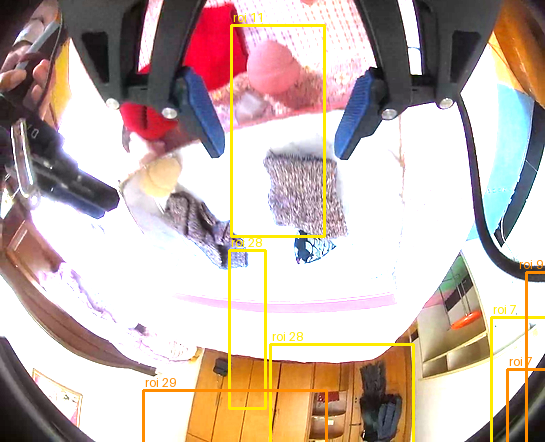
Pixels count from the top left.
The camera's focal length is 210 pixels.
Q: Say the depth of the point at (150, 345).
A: 998 mm.
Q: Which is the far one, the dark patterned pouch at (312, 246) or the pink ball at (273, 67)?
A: The dark patterned pouch.
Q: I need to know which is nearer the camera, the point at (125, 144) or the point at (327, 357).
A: The point at (125, 144).
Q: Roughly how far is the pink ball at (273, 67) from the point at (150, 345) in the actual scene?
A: 1610 mm.
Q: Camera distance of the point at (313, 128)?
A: 165 mm.
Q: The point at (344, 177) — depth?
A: 187 mm.
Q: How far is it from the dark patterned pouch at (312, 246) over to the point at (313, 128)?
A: 114 mm.
